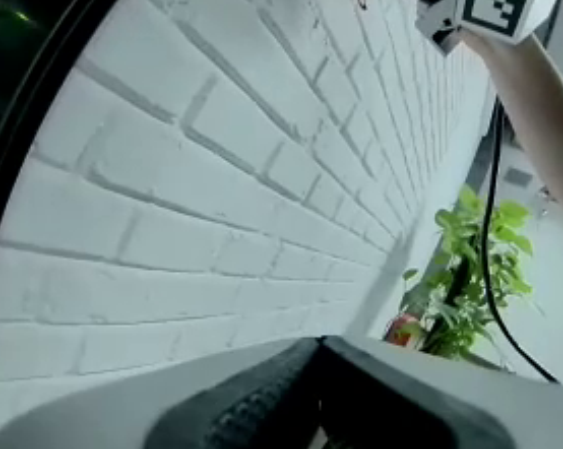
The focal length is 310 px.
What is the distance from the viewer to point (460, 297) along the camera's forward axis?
1.237 meters

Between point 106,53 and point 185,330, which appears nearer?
point 106,53

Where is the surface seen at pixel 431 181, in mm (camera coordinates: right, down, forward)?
(720, -200, 1351)

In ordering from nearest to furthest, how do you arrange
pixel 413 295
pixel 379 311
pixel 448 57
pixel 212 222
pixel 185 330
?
pixel 212 222, pixel 185 330, pixel 448 57, pixel 413 295, pixel 379 311

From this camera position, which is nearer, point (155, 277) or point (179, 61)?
point (179, 61)

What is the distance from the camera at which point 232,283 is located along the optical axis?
1.344 feet

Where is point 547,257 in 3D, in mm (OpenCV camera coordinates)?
(4268, 621, 3901)

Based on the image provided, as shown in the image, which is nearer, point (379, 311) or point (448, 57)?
point (448, 57)

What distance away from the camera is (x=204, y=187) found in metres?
0.299

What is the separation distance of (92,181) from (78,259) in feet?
0.208

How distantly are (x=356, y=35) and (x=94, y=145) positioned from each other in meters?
0.362

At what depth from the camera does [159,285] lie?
1.008 ft

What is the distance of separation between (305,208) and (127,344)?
30.7 cm

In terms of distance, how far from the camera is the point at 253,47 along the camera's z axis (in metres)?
0.261

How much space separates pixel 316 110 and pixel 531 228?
18.780 ft

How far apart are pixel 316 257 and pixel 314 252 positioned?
0.022m

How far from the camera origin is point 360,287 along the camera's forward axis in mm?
1039

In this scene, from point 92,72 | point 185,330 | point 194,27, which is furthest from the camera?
point 185,330

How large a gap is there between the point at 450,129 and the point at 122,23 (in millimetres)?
1434

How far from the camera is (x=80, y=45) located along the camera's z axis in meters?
0.149

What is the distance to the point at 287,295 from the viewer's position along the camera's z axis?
1.867ft

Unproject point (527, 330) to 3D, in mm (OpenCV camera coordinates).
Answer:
(3436, 1600, 3478)

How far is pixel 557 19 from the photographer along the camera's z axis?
1.471m
